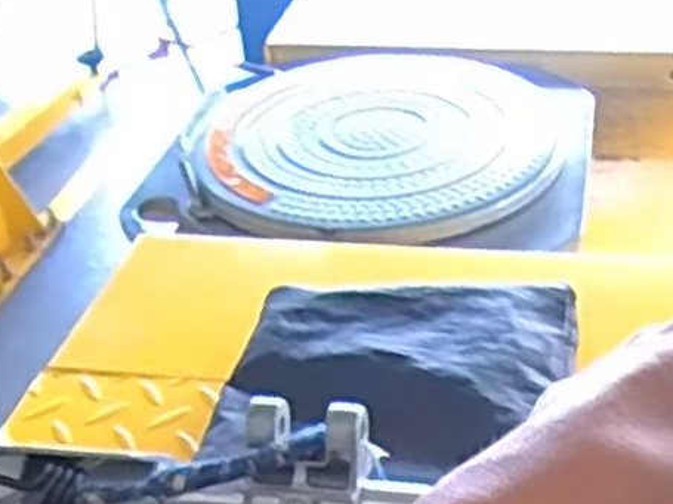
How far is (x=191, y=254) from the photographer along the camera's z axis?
827 mm

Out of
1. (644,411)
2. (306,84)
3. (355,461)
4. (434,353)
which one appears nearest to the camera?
(644,411)

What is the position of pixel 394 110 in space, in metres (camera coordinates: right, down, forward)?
(0.055, -0.134, 1.021)

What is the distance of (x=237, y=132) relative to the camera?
3.411 ft

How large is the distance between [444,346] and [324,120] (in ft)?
1.398

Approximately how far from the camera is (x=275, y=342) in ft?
2.201

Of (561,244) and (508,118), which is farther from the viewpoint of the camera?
(508,118)

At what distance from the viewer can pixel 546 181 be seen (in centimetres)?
92.1

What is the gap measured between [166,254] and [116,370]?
0.402 feet

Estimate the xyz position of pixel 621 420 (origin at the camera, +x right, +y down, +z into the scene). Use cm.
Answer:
(8.3, 4.9, 30.8)

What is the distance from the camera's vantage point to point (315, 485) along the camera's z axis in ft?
1.433

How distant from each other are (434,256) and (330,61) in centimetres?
36.5

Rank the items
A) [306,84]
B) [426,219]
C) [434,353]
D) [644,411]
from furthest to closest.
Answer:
1. [306,84]
2. [426,219]
3. [434,353]
4. [644,411]

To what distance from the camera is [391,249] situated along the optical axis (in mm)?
846

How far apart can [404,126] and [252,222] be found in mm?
184

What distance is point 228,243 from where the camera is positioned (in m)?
0.839

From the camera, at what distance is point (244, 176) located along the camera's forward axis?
93.7 centimetres

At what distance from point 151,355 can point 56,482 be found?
1.130ft

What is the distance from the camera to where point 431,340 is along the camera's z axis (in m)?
0.653

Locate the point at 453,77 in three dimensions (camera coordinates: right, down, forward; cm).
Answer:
(11.7, -17.5, 107.7)

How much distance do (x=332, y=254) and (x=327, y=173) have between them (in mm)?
130

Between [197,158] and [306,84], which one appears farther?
[306,84]

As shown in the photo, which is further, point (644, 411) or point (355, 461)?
point (355, 461)
